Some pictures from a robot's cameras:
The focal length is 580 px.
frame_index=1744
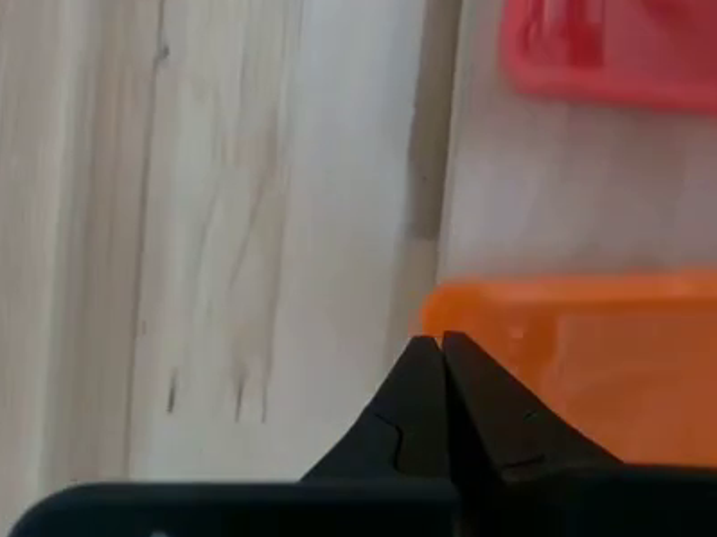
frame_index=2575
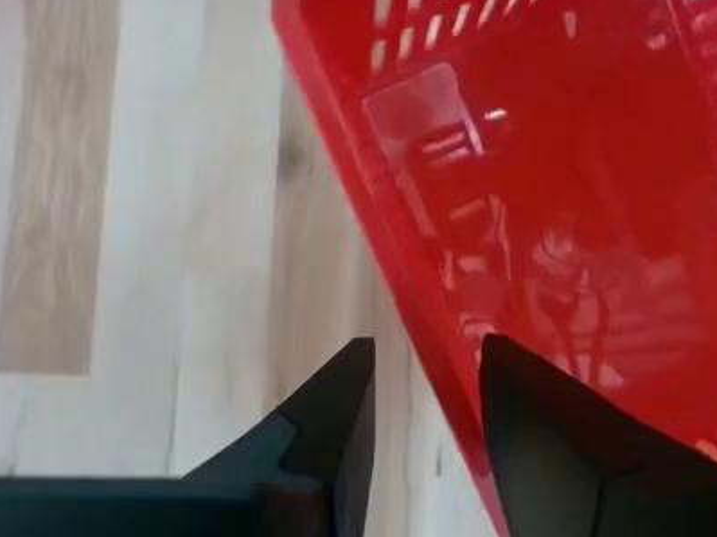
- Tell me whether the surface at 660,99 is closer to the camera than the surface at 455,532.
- yep
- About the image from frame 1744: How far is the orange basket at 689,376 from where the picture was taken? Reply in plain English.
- It's roughly 183mm from the lens.
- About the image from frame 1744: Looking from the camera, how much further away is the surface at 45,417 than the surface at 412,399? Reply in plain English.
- Depth difference is 157mm.
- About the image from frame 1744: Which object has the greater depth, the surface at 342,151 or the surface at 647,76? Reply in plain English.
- That would be the surface at 342,151.
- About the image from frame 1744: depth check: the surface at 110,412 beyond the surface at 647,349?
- yep
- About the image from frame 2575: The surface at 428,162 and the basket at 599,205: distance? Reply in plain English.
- 56mm or so.
